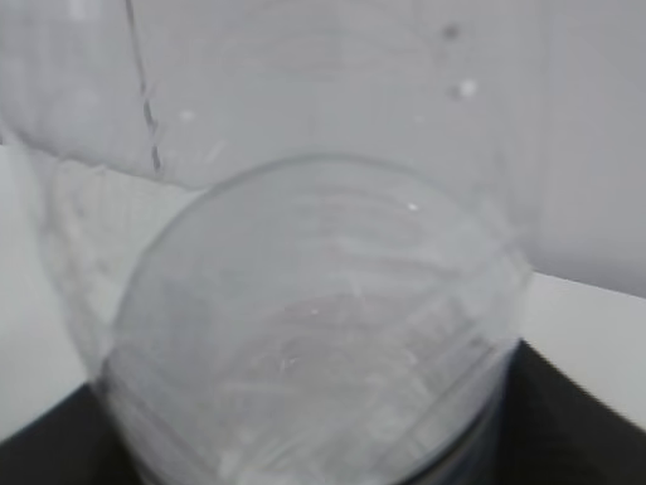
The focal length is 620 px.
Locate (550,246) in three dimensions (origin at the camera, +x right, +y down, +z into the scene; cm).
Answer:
(14.8, 0.2, 40.3)

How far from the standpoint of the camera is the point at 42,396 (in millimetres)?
338

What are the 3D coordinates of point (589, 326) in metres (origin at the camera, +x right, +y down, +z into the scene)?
(0.148, 0.046, 0.345)

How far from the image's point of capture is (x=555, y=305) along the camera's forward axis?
364 millimetres

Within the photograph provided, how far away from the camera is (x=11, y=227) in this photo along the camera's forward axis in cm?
51.6

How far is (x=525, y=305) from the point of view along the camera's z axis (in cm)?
36.6

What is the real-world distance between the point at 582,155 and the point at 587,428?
0.319 metres

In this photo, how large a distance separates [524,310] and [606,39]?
156 mm

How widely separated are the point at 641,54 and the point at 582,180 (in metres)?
0.080

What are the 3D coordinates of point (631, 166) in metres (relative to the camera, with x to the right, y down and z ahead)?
(0.176, -0.043, 0.352)

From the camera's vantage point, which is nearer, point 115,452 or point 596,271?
point 115,452

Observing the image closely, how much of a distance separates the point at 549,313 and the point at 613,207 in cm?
7.6

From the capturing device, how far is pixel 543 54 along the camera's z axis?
34.1 cm

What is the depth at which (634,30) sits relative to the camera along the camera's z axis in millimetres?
319

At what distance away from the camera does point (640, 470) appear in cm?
7.0

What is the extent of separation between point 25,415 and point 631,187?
1.161ft

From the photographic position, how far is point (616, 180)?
0.361 meters

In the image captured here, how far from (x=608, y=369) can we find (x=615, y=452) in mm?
270

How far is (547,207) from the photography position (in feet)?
1.281
